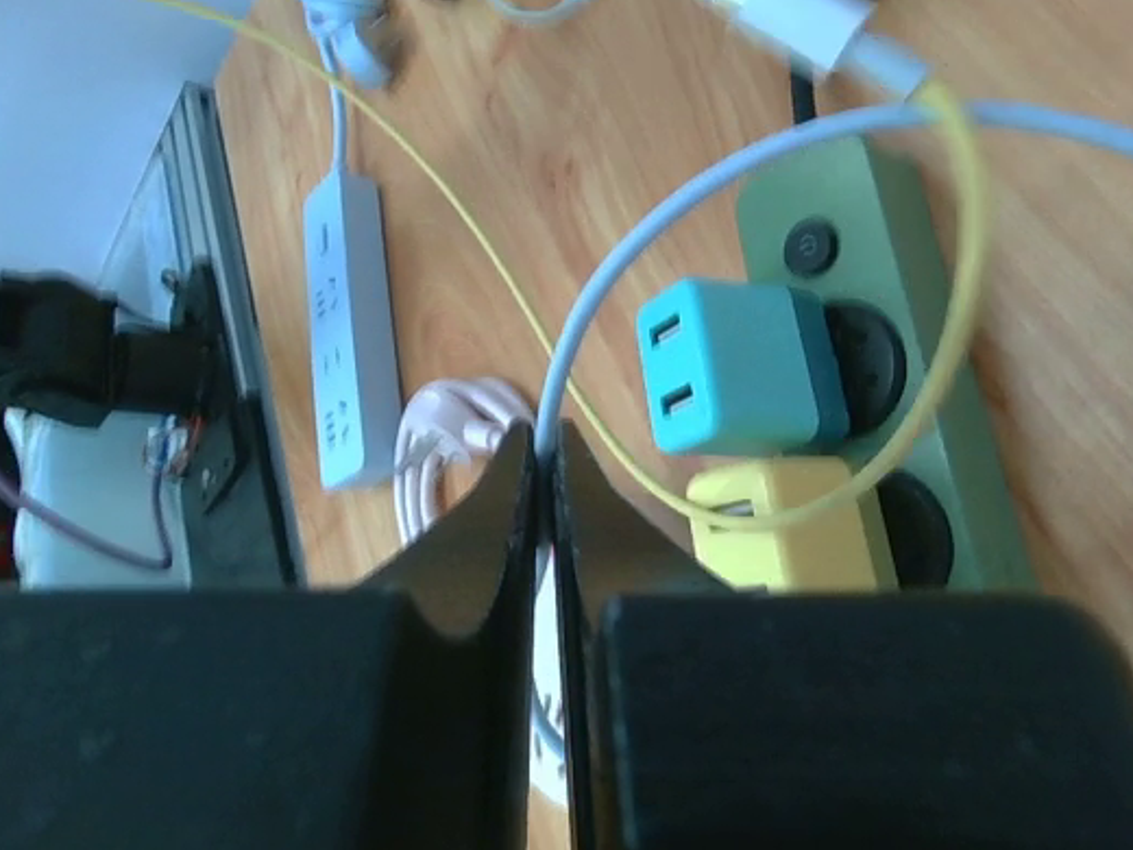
Seen by the camera, which item is not farther left, the white power strip near x=358, y=404 or the yellow socket block near x=833, y=552? -> the yellow socket block
In a depth image where larger numbers mean farther from the camera, which would have the larger value, the green power strip near x=833, y=219 or the white power strip near x=358, y=404? -> the white power strip
With x increasing rightward, is the step dx from the image centre to the yellow socket block near x=833, y=552 positive? -> yes
If a hook dragged the green power strip near x=833, y=219 horizontally until it lined up with the picture's centre, would it move right or left? -> left
Suppose I flip the picture like a mirror. Where does the green power strip near x=833, y=219 land relative to the white power strip near x=358, y=404: left or right? -> left
If the photo were rotated 90 degrees clockwise, which would be further right: the yellow socket block near x=833, y=552 or the green power strip near x=833, y=219? -> the green power strip
